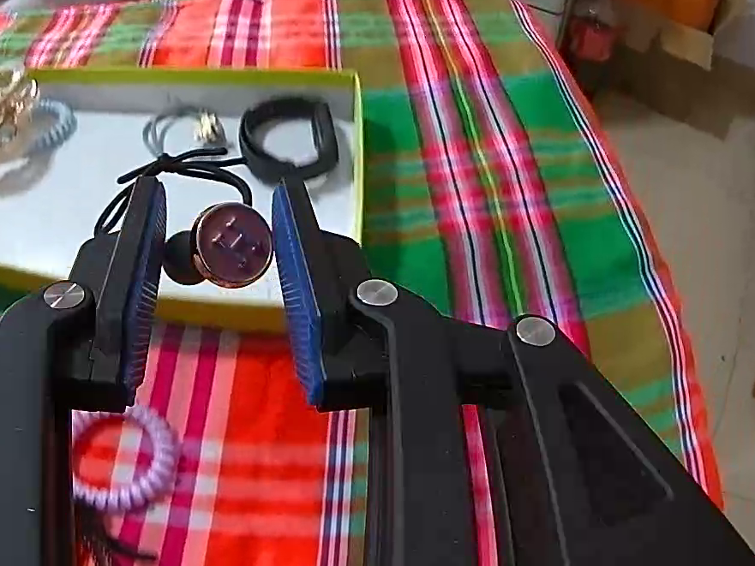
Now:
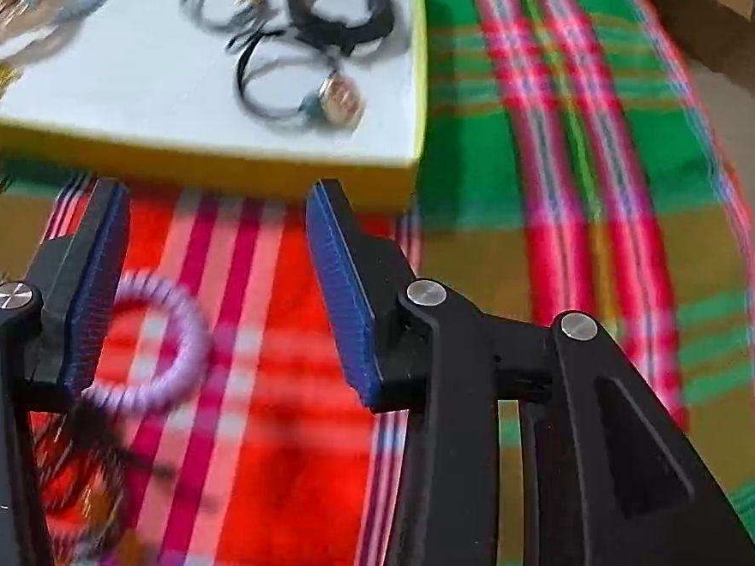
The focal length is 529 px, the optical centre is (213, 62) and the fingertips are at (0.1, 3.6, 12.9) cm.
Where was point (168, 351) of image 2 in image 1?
[143, 460]
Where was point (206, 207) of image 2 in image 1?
[170, 340]
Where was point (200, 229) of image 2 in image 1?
[165, 358]
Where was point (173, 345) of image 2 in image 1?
[147, 455]
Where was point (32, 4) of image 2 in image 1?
[6, 138]
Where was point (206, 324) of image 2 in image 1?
[174, 438]
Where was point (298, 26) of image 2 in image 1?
[251, 160]
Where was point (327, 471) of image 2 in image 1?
[285, 551]
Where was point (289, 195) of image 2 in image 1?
[241, 326]
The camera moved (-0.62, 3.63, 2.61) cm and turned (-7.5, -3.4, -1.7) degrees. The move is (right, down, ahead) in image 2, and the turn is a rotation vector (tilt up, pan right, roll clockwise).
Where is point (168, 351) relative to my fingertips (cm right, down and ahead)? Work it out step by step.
Match in image 1: (143, 460)
Lens distortion: too large to triangulate
Depth by eye ≈ 16.2 cm
Right of the camera ≈ -1.6 cm
Down from the camera ≈ 10.0 cm
Offset = (right, down, depth) − fingertips = (-1.6, 10.0, 16.2) − (0.1, 3.6, 12.9) = (-1.7, 6.4, 3.3) cm
Between the fingers? no
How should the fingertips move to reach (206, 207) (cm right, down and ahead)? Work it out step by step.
Match in image 1: (170, 340)
Lens distortion: too large to triangulate
Depth by eye ≈ 20.3 cm
Right of the camera = (x − centre x) × depth ÷ focal length = (206 − 213) × 20.3 ÷ 529 = -0.3 cm
Down from the camera = (y − centre y) × depth ÷ focal length = (207 − 62) × 20.3 ÷ 529 = 5.6 cm
Offset = (right, down, depth) − fingertips = (-0.3, 5.6, 20.3) − (0.1, 3.6, 12.9) = (-0.4, 2.0, 7.4) cm
Between the fingers? no
